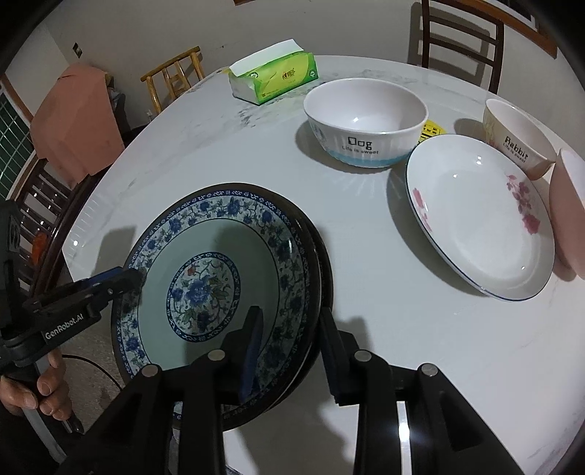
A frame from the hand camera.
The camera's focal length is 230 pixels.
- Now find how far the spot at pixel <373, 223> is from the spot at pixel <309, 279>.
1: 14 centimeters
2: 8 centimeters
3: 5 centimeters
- 2
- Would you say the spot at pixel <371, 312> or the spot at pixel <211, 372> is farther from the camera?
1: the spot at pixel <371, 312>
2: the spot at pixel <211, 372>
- 1
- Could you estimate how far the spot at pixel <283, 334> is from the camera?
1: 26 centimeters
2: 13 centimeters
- 2
